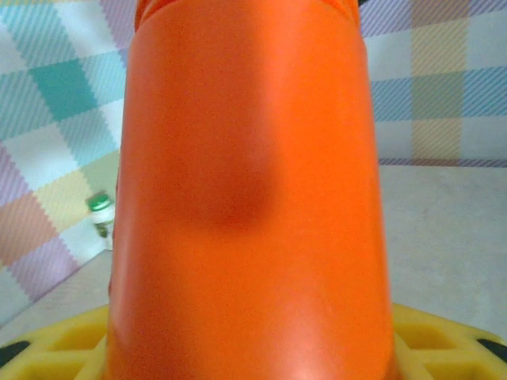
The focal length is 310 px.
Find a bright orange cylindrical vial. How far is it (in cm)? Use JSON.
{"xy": [250, 273], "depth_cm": 4.7}
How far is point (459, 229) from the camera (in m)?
0.439
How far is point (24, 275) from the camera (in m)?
0.506
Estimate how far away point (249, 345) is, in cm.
4.5
